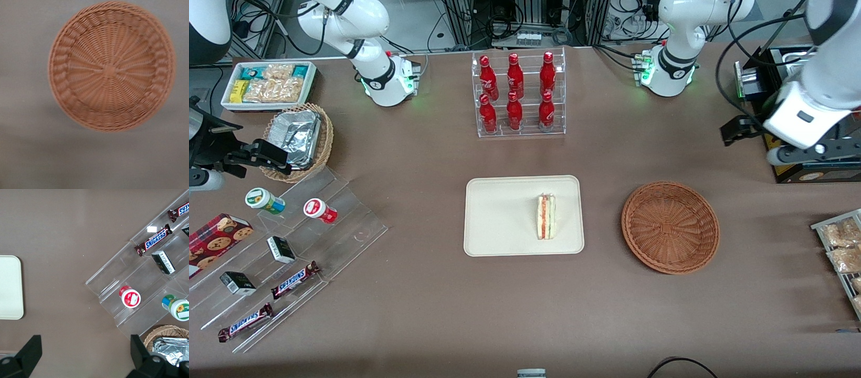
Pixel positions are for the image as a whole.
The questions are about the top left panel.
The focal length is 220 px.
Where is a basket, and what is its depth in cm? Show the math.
Position in the image: (112, 65)
Edge pixels: (111, 1), (111, 131)
Size in pixels = 131 - 1 = 130 px
True size ~ 29.1 cm
Depth = focal length * true size / size in pixels = 220 * 29.1 / 130 = 49.2 cm
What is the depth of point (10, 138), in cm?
64.9
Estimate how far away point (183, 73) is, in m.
0.546
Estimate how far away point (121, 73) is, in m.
0.547
